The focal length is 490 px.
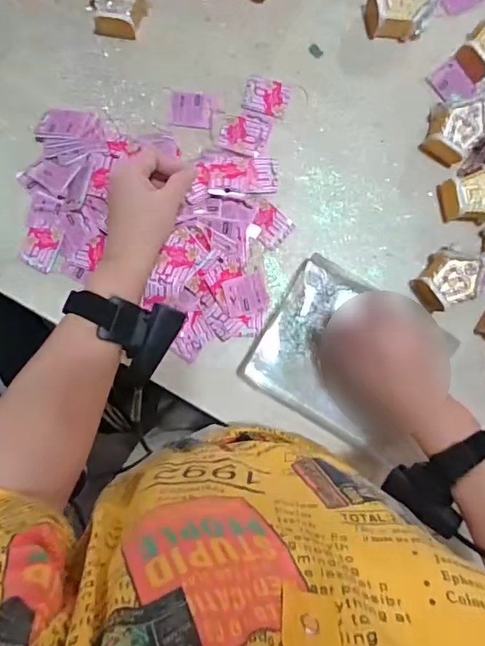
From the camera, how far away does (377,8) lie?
0.577 metres

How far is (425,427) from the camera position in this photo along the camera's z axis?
0.481 meters

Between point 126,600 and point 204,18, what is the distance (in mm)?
647

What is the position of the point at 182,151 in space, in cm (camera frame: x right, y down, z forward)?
(-7.7, -22.2, 61.2)

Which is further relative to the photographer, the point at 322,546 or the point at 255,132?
the point at 255,132

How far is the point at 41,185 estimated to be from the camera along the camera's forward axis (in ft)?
1.952

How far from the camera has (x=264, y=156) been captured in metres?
0.613

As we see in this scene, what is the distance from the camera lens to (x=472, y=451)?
44.1 cm

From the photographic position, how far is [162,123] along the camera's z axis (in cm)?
60.6

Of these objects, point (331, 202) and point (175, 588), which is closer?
point (175, 588)

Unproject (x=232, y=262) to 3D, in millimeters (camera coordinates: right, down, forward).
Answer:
(-12, -74, 588)

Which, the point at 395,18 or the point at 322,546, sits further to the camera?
the point at 395,18

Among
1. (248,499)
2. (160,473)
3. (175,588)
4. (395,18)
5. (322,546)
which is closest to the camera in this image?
(175,588)

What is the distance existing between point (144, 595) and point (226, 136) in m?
0.510

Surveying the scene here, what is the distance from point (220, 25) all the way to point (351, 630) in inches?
25.87

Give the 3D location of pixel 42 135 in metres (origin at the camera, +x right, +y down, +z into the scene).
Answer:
(-0.251, -0.237, 0.595)

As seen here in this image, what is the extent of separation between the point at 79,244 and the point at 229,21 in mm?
357

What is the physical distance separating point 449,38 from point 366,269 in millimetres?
336

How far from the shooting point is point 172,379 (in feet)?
2.028

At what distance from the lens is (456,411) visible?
0.475 meters

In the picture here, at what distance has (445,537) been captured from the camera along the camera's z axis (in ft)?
1.489

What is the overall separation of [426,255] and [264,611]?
490mm

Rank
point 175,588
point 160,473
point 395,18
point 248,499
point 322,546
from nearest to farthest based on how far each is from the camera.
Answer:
point 175,588 → point 322,546 → point 248,499 → point 160,473 → point 395,18
